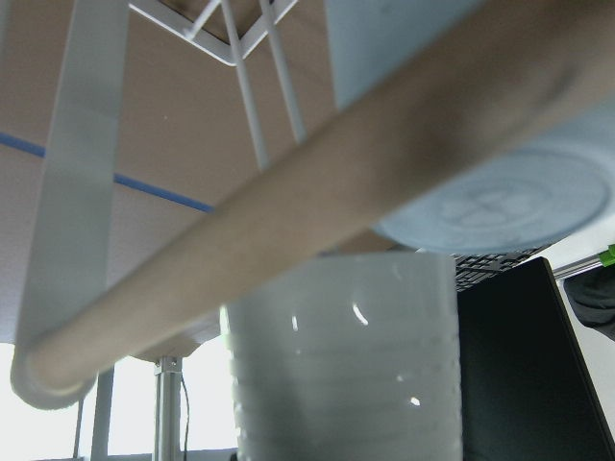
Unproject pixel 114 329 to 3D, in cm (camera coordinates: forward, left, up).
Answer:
(7.8, 3.4, -1.8)

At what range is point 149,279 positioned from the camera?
2.75 inches

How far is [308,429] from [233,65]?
0.20m

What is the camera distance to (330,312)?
94mm

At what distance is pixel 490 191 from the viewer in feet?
0.28

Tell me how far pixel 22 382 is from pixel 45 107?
200 millimetres

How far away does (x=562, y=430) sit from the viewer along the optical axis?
1.291 ft

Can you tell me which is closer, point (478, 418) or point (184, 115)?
point (184, 115)

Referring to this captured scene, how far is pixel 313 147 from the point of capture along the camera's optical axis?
58mm

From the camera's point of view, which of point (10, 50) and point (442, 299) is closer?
point (442, 299)

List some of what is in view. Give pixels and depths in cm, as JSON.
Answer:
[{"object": "pale cup wall", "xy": [341, 364], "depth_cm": 9.4}]

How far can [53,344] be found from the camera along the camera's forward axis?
0.09 m

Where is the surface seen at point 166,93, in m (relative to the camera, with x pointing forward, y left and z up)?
(0.250, 0.080, 0.076)

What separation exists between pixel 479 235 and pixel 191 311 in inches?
2.63

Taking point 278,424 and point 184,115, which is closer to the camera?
point 278,424

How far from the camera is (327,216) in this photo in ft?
0.19

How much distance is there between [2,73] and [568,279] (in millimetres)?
982

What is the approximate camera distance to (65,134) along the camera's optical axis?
13.7 cm
